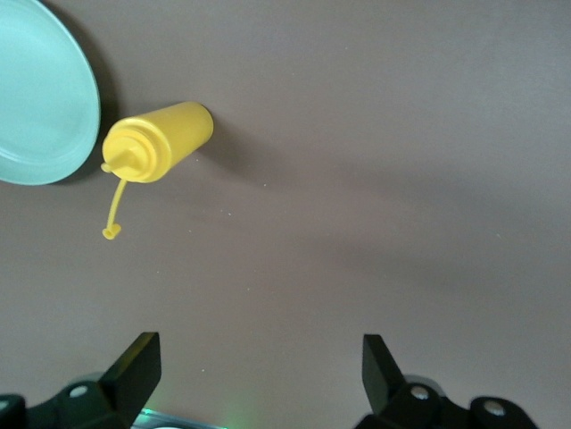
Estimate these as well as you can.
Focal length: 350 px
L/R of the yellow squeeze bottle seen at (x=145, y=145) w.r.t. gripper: left
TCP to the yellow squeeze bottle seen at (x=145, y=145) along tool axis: 8.3 centimetres
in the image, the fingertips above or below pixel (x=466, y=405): above
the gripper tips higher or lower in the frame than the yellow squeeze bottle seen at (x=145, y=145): lower
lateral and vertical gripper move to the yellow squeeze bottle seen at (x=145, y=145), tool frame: left 8.5 centimetres, up 9.9 centimetres
